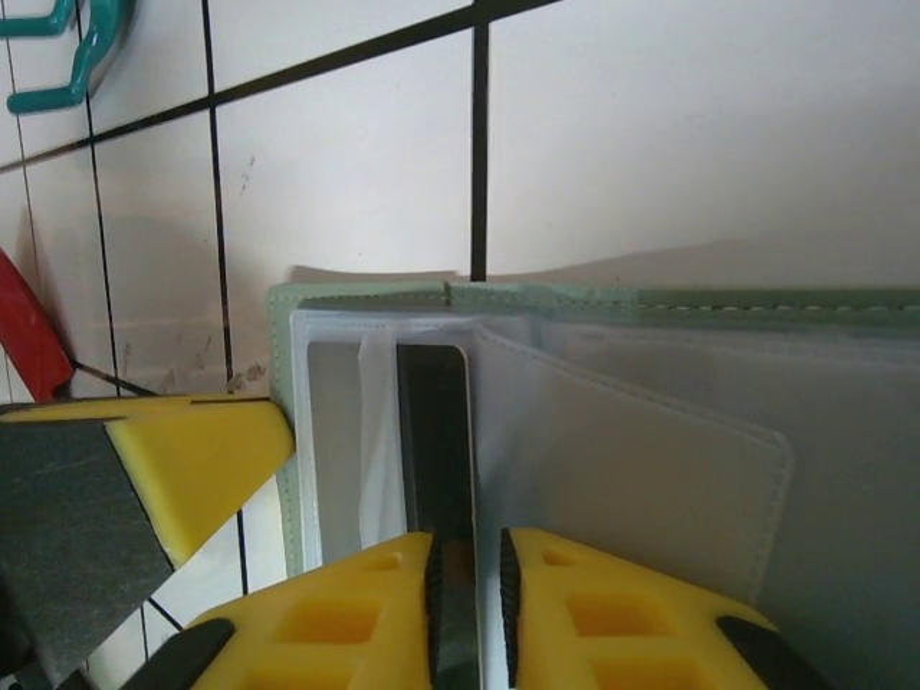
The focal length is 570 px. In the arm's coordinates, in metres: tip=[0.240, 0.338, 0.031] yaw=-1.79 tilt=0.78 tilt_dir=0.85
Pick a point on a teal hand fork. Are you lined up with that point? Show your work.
Teal hand fork: pixel (30, 101)
Where the gripper would land if it went straight down: (532, 526)
Error right in the image ≈ -0.212 m
Error up in the image ≈ 0.118 m
Image right, in the arm's axes = (cos(yaw), sin(yaw)) = (cos(-1.79), sin(-1.79)) = (-0.217, -0.976)
Image up, in the arm's axes = (-sin(yaw), cos(yaw)) = (0.976, -0.217)
Move = error right * image right + error up * image up = -0.212 * (-0.217, -0.976) + 0.118 * (0.976, -0.217) = (0.161, 0.181) m
Goal = tip + move = (0.240, 0.338) + (0.161, 0.181) = (0.401, 0.519) m
Distance to move = sqrt(0.161^2 + 0.181^2) = 0.242 m
Lined up (within 0.02 m)? 0.242 >= 0.02, so no
